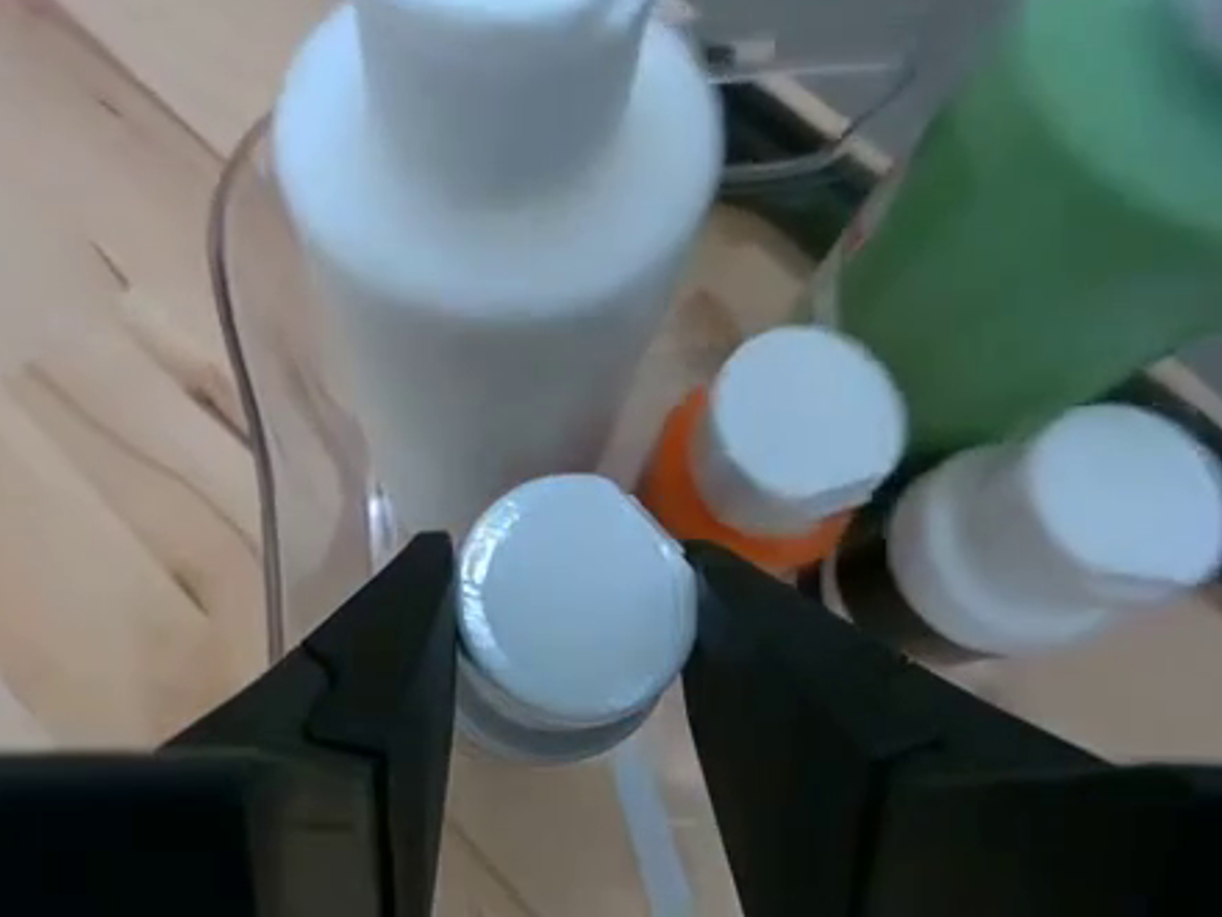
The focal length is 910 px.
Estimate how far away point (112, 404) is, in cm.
23.5
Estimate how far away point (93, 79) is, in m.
0.271
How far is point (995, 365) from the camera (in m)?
0.132
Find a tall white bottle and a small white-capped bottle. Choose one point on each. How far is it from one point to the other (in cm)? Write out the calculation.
Tall white bottle: at (501, 112), depth ≈ 7.9 cm
Small white-capped bottle: at (576, 579), depth ≈ 9.6 cm
Gap in the image plane ≈ 4.4 cm
Depth gap = 9.6 - 7.9 = 1.7 cm
Distance = √(gap in the image plane² + depth gap²) = √(4.4² + 1.7²) = 4.7 cm
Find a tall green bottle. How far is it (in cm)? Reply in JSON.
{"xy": [1137, 182], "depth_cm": 9.9}
